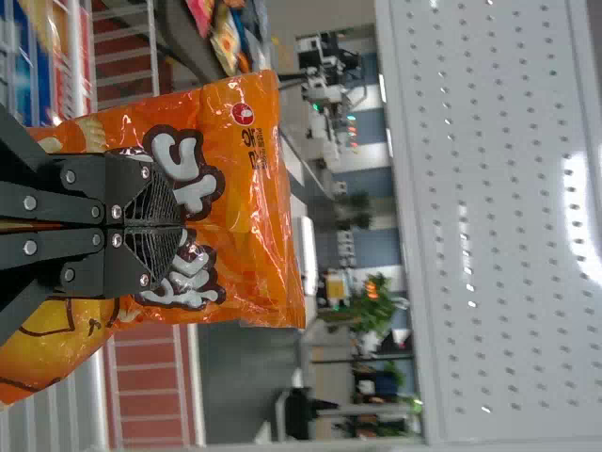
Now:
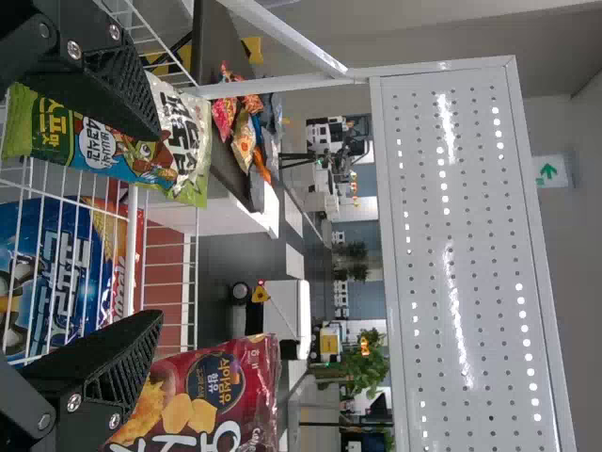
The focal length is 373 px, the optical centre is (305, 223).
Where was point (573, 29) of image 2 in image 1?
out of view
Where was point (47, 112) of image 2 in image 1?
out of view
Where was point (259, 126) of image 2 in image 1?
[241, 27]
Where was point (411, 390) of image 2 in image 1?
[415, 155]
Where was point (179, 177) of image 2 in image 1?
out of view
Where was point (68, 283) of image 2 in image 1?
out of view
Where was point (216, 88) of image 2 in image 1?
out of view
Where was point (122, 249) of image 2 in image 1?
[63, 45]
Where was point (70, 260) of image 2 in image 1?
out of view
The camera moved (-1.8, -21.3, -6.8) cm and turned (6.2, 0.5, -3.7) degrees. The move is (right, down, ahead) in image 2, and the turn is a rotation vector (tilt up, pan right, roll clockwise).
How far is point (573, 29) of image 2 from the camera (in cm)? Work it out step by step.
In image 1: out of view, so can't triangulate
Estimated depth: about 176.1 cm
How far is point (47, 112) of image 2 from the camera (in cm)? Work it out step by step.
In image 1: out of view, so can't triangulate
Estimated depth: about 33.9 cm
